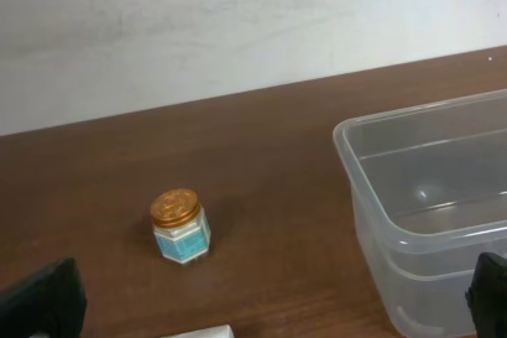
- Which half of the photo could you skip when looking for the part of the container seen at <470, 169>, right or left?
= left
- To find the container seen at <470, 169> in a copy of this photo rotated 180 degrees, should you look on the right or left?
= left
